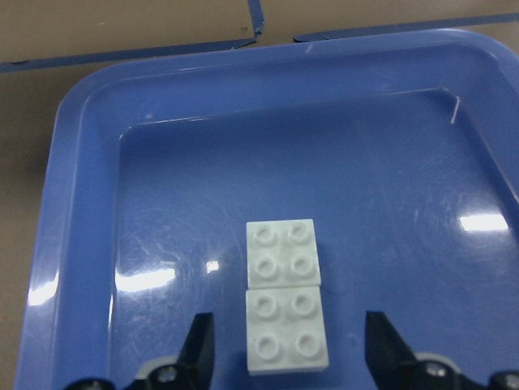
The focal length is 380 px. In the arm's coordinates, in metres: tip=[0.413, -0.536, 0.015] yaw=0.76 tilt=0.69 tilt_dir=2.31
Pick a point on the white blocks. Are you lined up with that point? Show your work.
White blocks: at (286, 293)
Spot straight below the gripper: (288, 331)
Error right in the image ≈ 0.000 m
Error up in the image ≈ 0.014 m
Image right, in the arm's axes = (cos(yaw), sin(yaw)) = (cos(0.76), sin(0.76)) = (0.725, 0.689)
Image up, in the arm's axes = (-sin(yaw), cos(yaw)) = (-0.689, 0.725)
Move = error right · image right + error up · image up = 0.000 · (0.725, 0.689) + 0.014 · (-0.689, 0.725) = (-0.010, 0.010) m
Target = tip + move = (0.413, -0.536) + (-0.010, 0.010) = (0.403, -0.526) m
Distance to move = √((-0.010)² + 0.010²) = 0.014 m
Lined up (within 0.02 m)? 0.014 < 0.02, so yes
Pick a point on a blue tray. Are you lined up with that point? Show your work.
Blue tray: at (72, 244)
Spot straight below the gripper: (288, 331)
Error right in the image ≈ -0.095 m
Error up in the image ≈ 0.035 m
Image right, in the arm's axes = (cos(yaw), sin(yaw)) = (cos(0.76), sin(0.76)) = (0.725, 0.689)
Image up, in the arm's axes = (-sin(yaw), cos(yaw)) = (-0.689, 0.725)
Move = error right · image right + error up · image up = -0.095 · (0.725, 0.689) + 0.035 · (-0.689, 0.725) = (-0.093, -0.040) m
Target = tip + move = (0.413, -0.536) + (-0.093, -0.040) = (0.320, -0.576) m
Distance to move = √((-0.093)² + (-0.040)²) = 0.101 m
Lined up (within 0.02 m)? 0.101 ≥ 0.02, so no
